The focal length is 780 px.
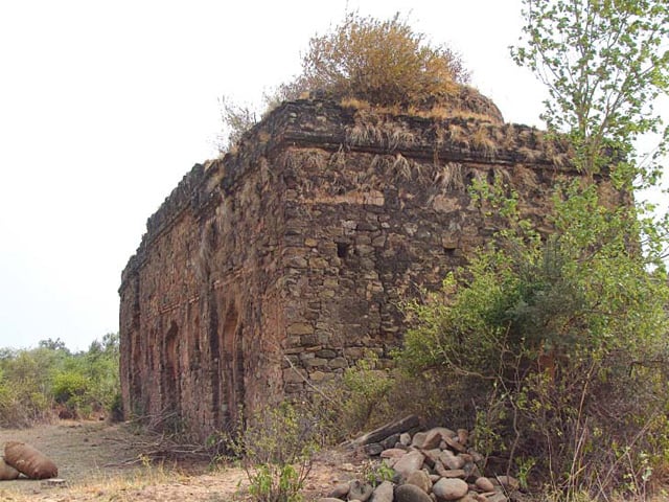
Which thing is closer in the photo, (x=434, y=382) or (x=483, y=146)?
(x=434, y=382)

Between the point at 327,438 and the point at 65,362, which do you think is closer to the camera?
the point at 327,438

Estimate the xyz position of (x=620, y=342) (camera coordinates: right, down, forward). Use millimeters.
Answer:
(2617, 837, 7113)

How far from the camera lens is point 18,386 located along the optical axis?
1101 inches

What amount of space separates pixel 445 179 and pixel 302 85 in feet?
23.3

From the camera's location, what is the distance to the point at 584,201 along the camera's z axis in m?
7.42

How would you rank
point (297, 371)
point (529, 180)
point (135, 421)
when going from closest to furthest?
1. point (297, 371)
2. point (529, 180)
3. point (135, 421)

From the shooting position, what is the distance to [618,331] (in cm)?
715

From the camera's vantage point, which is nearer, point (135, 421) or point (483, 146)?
point (483, 146)

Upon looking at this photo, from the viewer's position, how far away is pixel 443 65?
40.3 feet

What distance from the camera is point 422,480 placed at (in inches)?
245

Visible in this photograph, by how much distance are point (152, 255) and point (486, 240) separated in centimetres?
1134

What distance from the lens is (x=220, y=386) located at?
43.8ft

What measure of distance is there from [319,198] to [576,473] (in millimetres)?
5375

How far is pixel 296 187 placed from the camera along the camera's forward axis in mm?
10516

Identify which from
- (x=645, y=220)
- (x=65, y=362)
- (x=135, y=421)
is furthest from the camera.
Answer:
(x=65, y=362)

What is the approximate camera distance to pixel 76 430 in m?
22.1

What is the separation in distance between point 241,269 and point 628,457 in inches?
270

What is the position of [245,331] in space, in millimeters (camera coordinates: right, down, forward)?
(-1371, 1227, 11922)

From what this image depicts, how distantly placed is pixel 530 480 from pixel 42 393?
25.3 metres

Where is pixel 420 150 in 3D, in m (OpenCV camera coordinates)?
(1.24, -1.45, 11.15)

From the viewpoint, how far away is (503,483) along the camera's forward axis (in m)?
6.51

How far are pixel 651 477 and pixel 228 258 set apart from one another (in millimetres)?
7696
